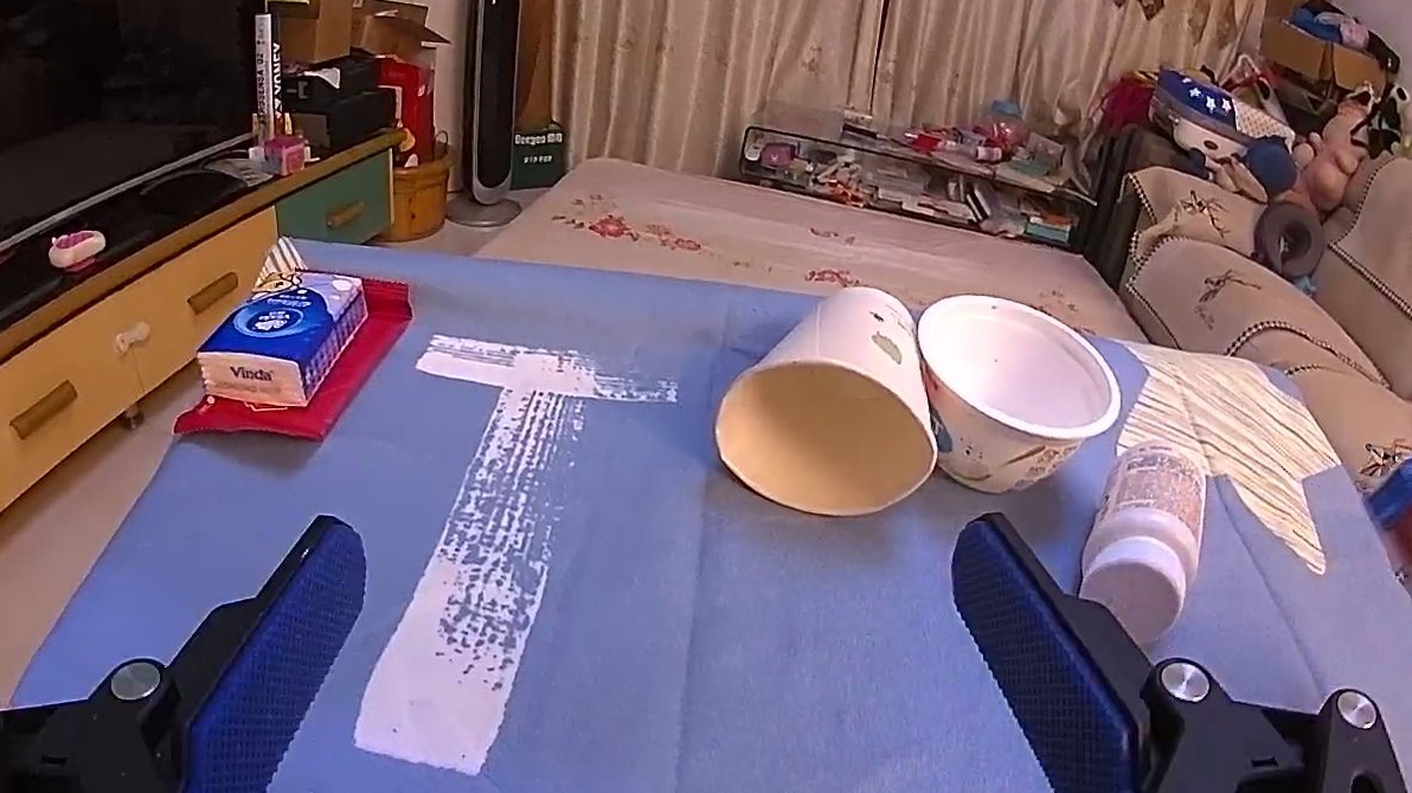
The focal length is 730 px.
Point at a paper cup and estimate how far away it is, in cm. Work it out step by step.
Location: (823, 426)
Endpoints: (760, 492), (917, 352)
Apparent size = √((917 − 760)² + (492 − 352)²) = 210 px
True size ≈ 8.0 cm
Depth = focal length × true size / apparent size = 730 × 8.0 / 210 = 27.8 cm
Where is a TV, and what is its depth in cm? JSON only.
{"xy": [74, 42], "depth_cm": 109.7}
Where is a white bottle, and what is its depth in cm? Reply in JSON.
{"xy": [1146, 539], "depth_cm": 19.9}
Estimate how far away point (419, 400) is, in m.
0.300
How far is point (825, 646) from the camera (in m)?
0.209
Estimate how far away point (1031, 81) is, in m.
2.433
